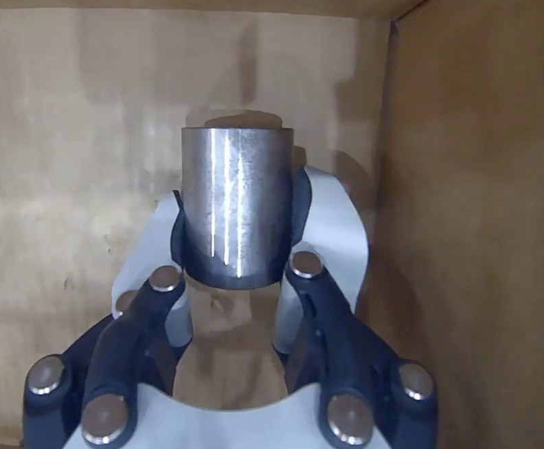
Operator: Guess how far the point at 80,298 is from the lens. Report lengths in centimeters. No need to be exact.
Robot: Roughly 15 cm
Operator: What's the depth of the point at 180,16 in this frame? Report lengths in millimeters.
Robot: Roughly 111 mm
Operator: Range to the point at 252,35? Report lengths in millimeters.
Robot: Roughly 116 mm
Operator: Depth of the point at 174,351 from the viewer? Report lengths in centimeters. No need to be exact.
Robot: Roughly 9 cm
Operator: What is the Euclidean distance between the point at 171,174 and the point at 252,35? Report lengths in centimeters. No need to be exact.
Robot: Roughly 6 cm
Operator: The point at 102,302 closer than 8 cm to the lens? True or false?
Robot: False
